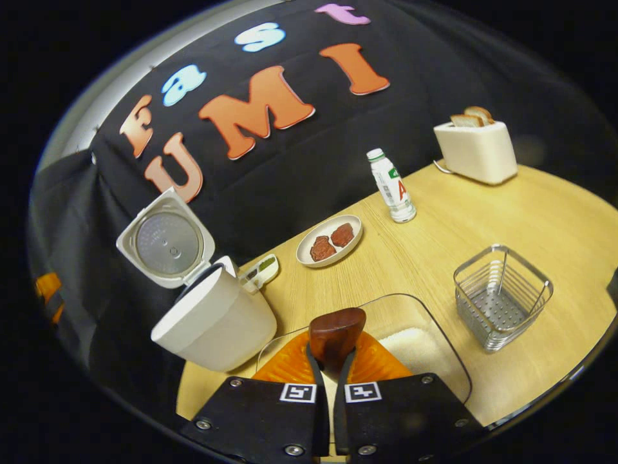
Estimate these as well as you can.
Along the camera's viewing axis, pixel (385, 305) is 29.6 centimeters out.
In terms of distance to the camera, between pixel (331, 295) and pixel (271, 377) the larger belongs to pixel (331, 295).
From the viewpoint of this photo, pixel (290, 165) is 72.7 centimeters away.
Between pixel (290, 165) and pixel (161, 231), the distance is 50.8 centimeters.
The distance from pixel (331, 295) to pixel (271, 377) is 33.5 centimeters.
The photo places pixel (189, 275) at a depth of 49.5 centimeters.
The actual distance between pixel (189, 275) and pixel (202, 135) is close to 59.6 centimeters.
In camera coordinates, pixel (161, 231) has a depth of 43.5 centimeters.
